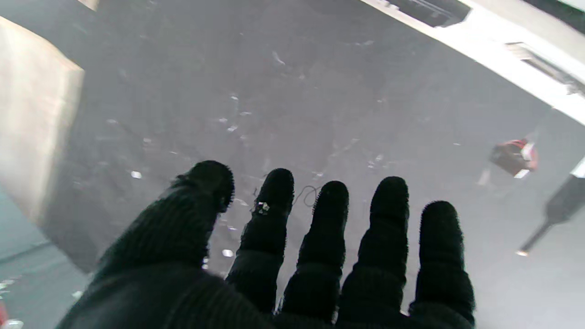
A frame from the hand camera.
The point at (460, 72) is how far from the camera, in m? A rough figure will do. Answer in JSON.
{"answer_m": 0.40}
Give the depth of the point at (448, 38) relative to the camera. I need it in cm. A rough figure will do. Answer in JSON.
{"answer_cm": 39}
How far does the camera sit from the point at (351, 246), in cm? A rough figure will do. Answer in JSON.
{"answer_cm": 49}
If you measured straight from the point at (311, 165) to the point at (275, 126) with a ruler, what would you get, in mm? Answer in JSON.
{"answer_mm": 107}
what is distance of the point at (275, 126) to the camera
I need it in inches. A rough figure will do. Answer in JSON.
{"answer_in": 20}
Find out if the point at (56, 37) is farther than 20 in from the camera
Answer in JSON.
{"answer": true}
